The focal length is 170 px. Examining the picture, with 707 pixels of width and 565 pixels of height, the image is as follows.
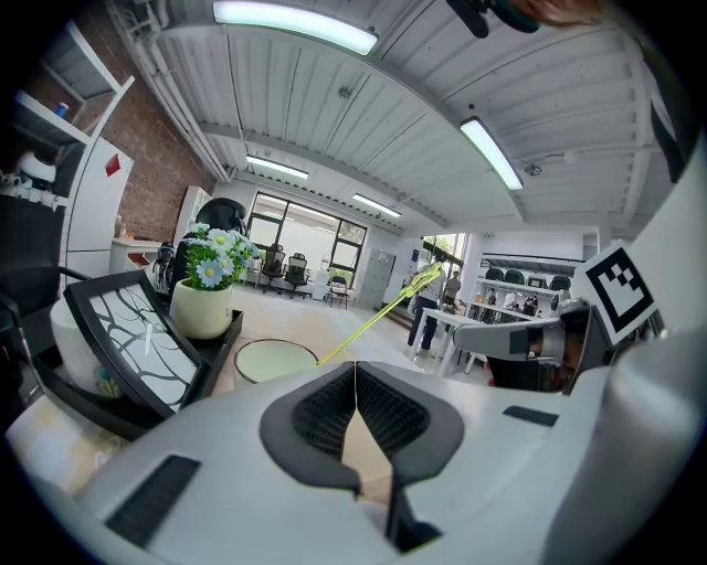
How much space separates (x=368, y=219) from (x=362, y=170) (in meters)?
2.100

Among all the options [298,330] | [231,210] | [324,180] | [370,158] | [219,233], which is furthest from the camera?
[324,180]

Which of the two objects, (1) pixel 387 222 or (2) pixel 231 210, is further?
(1) pixel 387 222

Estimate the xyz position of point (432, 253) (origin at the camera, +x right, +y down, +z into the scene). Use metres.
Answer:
(2.456, -0.905, 4.815)

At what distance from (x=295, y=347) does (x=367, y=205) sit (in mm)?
4749

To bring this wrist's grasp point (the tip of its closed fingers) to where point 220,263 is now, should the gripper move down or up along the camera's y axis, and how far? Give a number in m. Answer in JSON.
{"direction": "up", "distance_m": 0.079}

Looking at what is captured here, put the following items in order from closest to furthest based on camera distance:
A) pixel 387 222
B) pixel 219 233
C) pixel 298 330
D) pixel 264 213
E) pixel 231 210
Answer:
1. pixel 219 233
2. pixel 298 330
3. pixel 231 210
4. pixel 264 213
5. pixel 387 222

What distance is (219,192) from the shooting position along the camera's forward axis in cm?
321.5

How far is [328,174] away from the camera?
3.166 meters

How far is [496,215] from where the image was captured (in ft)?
8.847

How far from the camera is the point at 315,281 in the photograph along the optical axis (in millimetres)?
4438

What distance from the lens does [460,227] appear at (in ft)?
11.530

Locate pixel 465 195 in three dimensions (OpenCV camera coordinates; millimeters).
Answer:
(2085, -1609, 2534)

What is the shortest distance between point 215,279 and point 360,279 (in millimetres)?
4865

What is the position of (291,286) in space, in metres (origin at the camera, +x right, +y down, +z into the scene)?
(-1.651, 0.105, 4.290)

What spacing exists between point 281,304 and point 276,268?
390.5 cm

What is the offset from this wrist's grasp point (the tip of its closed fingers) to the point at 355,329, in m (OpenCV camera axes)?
(0.000, 0.109, 0.451)

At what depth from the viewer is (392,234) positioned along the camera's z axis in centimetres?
516.2

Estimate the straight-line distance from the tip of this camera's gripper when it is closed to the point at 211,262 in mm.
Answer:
217

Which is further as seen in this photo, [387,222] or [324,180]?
[387,222]

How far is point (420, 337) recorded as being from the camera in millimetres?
2046

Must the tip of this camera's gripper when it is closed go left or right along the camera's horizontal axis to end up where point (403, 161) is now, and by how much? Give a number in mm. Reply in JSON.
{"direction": "right", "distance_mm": 800}

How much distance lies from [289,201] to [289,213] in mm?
342

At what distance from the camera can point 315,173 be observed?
125.47 inches

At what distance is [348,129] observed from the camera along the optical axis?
5.976 ft

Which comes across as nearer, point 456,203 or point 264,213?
point 456,203

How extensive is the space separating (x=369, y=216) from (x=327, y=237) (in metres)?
1.438
